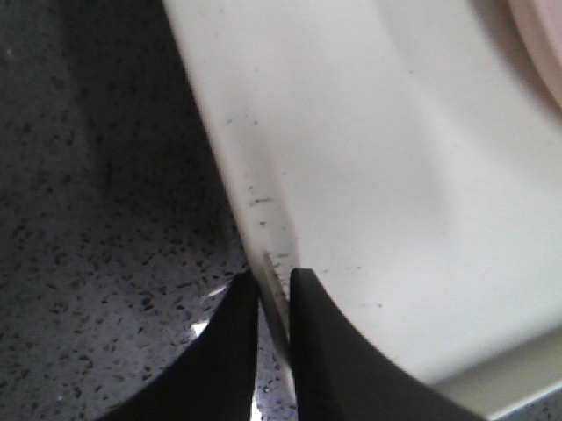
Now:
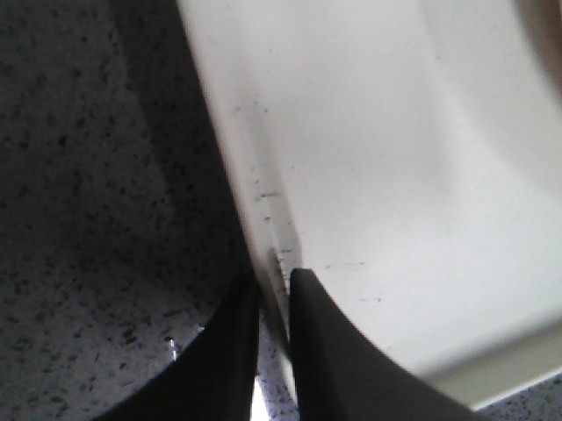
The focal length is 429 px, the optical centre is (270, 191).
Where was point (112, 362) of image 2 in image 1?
[132, 326]
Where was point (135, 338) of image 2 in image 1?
[152, 305]
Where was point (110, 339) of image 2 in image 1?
[131, 306]
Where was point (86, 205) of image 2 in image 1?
[115, 191]
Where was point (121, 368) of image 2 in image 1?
[139, 332]
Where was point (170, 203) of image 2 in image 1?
[184, 192]
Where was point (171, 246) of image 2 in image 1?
[184, 228]
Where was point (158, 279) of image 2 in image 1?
[172, 255]
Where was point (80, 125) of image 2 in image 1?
[113, 127]
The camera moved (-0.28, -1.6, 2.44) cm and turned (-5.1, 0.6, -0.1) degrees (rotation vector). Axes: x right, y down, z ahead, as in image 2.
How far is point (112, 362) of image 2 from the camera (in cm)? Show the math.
In image 1: (132, 326)
Lens distortion: small
With the camera's turn undone = (132, 326) rotated by (5.1, -0.6, 0.1) degrees = (130, 285)
Shift in y = 285 - 362 = -77 px
Pixels from centre = 285 - 191 = 94 px
Depth = (focal length × move down - pixels from centre × move ahead) / shift = (429 × (-1.6) - 94 × 2.44) / (-77) = (-686.4 - 229.36) / (-77) = -915.76 / (-77) = 11.9 cm
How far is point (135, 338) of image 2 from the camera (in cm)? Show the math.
In image 1: (152, 305)
Lens distortion: small
With the camera's turn undone = (152, 305) rotated by (5.1, -0.6, 0.1) degrees = (149, 265)
Shift in y = 265 - 338 = -73 px
Pixels from centre = 265 - 191 = 74 px
Depth = (focal length × move down - pixels from centre × move ahead) / shift = (429 × (-1.6) - 74 × 2.44) / (-73) = (-686.4 - 180.56) / (-73) = -866.96 / (-73) = 11.9 cm
